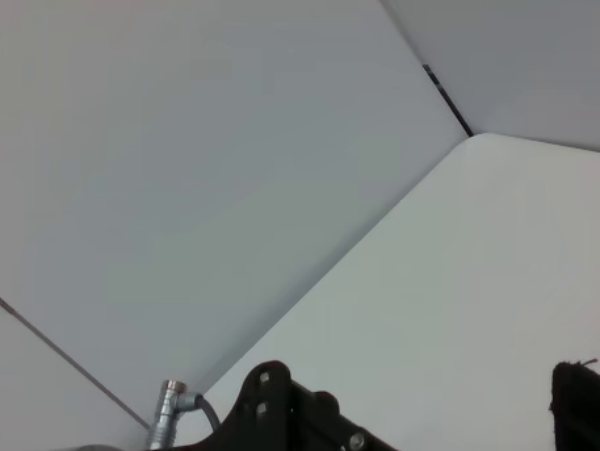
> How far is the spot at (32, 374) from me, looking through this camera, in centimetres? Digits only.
65.4
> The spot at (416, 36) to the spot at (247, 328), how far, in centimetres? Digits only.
30.4
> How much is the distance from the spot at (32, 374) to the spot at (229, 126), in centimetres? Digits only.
26.2
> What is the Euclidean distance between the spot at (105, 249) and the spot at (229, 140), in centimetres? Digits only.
13.8
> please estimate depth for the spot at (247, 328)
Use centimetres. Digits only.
72.3
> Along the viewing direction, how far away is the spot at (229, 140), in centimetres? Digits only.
67.4
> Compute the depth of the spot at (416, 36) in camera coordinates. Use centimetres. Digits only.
72.0
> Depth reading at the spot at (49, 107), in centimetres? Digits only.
60.7
